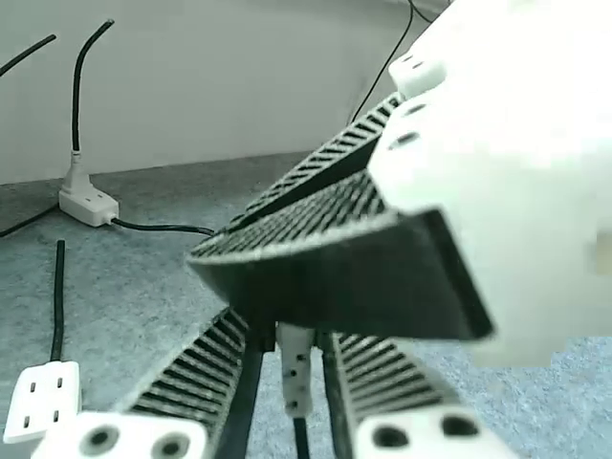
Q: What is the direct line distance between the spot at <60, 79> and the slim white plug at <295, 379>?
A: 434 mm
Q: Depth-wise, the spot at <127, 195> or the slim white plug at <295, 379>: which comes first?
A: the slim white plug at <295, 379>
Q: Looking at this photo, is the spot at <15, 348> or the spot at <358, 96> farther from where the picture was taken?
A: the spot at <358, 96>
